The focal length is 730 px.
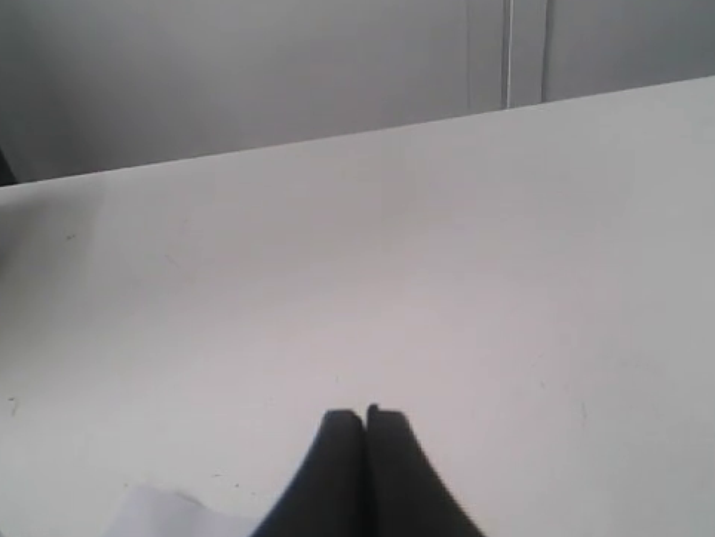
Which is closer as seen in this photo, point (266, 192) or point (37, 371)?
point (37, 371)

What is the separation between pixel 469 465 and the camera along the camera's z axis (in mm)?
441

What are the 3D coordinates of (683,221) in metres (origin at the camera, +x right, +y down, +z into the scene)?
(0.256, -0.037, 0.580)

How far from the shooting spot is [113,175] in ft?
2.347

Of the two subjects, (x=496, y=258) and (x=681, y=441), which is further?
(x=496, y=258)

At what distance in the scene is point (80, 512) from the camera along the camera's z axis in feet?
1.467

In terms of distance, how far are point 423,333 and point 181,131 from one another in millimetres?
744

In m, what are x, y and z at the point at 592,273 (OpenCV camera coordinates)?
(0.176, 0.004, 0.549)

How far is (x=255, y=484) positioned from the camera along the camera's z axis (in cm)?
44.8

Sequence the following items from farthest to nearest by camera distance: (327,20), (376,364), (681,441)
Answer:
(327,20), (376,364), (681,441)

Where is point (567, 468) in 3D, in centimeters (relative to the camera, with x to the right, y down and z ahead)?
(12.4, 11.8, 43.3)

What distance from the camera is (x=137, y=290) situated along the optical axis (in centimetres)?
59.3

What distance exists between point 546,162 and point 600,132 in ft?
0.223

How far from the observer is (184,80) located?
3.552 feet

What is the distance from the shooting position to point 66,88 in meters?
1.077

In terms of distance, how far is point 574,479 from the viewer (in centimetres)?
42.7

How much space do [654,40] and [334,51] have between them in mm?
489

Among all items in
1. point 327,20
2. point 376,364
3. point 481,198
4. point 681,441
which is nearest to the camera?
point 681,441

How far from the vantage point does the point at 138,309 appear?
0.575m

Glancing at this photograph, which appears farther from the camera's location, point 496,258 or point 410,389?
point 496,258

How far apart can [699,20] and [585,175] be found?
63.7 centimetres

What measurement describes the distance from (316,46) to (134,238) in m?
0.533

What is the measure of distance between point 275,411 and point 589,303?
23.6cm
